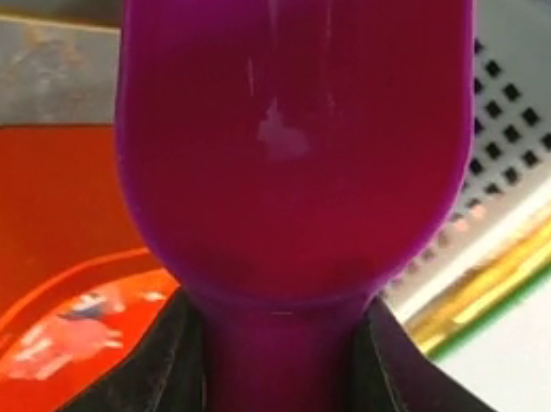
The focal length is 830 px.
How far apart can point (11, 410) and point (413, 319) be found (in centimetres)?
20.9

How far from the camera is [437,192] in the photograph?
4.43 inches

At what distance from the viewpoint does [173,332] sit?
0.119 m

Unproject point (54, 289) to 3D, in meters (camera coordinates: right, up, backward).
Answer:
(-0.061, -0.023, -0.230)

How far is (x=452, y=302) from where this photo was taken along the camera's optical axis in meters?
0.423

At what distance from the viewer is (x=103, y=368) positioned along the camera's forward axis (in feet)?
1.509

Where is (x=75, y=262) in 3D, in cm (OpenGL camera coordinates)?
(-5.6, -1.6, -23.5)

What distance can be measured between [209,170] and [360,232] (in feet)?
0.072

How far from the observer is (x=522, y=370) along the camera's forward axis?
0.645m

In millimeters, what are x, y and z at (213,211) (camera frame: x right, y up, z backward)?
(-8, -1, -112)

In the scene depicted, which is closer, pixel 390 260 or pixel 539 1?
pixel 390 260

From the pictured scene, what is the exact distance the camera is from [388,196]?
0.368 feet

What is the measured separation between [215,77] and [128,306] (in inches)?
13.23

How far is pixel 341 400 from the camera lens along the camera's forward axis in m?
0.118

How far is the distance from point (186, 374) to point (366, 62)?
0.048 m

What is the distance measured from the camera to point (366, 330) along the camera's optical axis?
11.9 centimetres

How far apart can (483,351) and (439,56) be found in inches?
23.05

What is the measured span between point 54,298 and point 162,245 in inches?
5.02

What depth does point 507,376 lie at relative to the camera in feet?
2.150
